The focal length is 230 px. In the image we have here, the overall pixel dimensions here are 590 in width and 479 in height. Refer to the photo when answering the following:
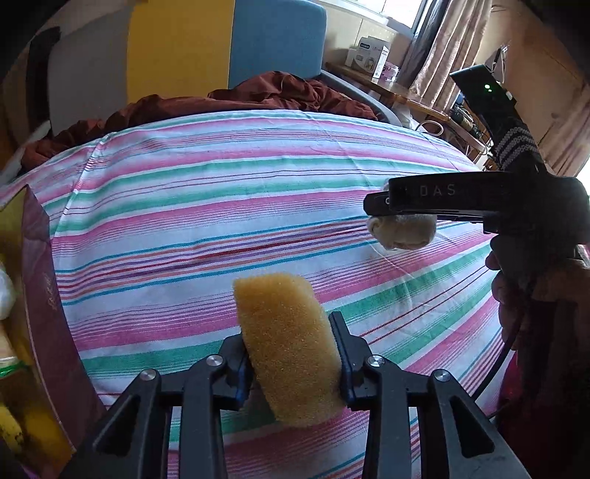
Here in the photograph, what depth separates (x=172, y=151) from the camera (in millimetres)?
222

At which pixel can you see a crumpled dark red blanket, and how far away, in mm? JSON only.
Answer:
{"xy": [258, 96], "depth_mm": 402}

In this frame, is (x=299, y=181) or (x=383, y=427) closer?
(x=383, y=427)

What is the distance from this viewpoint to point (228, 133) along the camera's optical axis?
26.3 cm

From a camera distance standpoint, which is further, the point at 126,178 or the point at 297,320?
the point at 126,178

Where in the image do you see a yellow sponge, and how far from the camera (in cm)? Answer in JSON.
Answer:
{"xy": [286, 343], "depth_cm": 8.3}

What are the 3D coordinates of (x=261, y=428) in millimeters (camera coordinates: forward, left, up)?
(102, 18, -98)

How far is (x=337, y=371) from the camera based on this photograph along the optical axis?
0.264 ft

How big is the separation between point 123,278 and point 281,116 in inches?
12.97

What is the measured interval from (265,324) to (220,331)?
0.060 metres

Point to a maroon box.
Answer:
(44,313)

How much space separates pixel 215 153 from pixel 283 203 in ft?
0.362

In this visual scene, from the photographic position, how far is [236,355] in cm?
8.3

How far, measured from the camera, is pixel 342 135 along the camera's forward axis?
322 mm

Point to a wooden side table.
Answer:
[406, 96]

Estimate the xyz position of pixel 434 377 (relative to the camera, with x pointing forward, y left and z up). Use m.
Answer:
(0.063, -0.052, -0.044)

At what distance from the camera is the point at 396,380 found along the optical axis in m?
0.064

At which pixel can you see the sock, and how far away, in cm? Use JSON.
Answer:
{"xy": [402, 232], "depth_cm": 16.3}

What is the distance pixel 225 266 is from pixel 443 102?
1789 mm

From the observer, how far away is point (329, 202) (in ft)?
0.732

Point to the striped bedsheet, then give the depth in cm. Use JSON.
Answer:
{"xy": [221, 206], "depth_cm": 19.0}

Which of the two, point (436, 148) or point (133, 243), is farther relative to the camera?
point (436, 148)

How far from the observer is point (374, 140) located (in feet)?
1.133
